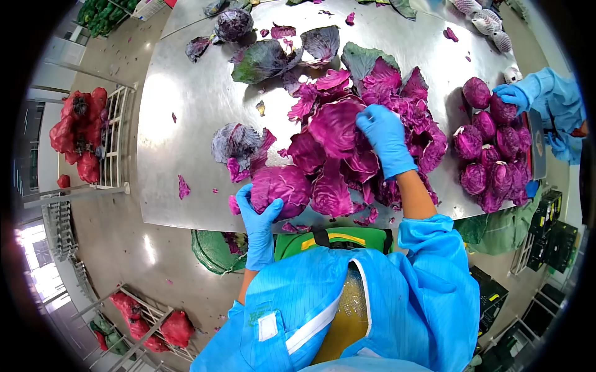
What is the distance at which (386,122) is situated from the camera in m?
0.296

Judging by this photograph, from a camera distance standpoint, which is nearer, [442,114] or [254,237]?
[254,237]

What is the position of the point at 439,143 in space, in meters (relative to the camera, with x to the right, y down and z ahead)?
(0.332, -0.094, 0.374)

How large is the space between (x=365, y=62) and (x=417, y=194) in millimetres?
352

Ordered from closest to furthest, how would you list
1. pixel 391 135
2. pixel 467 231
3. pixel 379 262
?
pixel 379 262 → pixel 391 135 → pixel 467 231

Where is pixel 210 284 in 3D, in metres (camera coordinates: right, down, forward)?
(-0.827, 0.910, 1.379)

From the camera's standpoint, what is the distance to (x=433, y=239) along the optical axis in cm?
25.7

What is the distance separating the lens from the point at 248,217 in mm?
353

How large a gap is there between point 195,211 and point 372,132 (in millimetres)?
504

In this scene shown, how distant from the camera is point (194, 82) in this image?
460 millimetres

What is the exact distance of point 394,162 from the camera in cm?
30.0

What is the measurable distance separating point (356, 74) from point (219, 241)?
0.837 metres

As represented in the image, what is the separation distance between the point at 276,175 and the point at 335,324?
0.879 feet

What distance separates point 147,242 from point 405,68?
229.9 centimetres

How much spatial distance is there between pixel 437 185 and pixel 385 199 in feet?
0.561

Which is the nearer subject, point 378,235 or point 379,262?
point 379,262

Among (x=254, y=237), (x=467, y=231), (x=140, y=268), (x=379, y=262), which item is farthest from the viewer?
(x=140, y=268)

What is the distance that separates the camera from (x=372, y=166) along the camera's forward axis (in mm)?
411

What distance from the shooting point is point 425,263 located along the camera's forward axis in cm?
24.3

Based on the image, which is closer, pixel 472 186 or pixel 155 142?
pixel 472 186

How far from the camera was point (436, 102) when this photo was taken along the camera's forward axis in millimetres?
418

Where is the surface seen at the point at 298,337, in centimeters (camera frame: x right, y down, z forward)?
(-0.5, 15.2, 14.1)

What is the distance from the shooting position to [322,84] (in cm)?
41.4
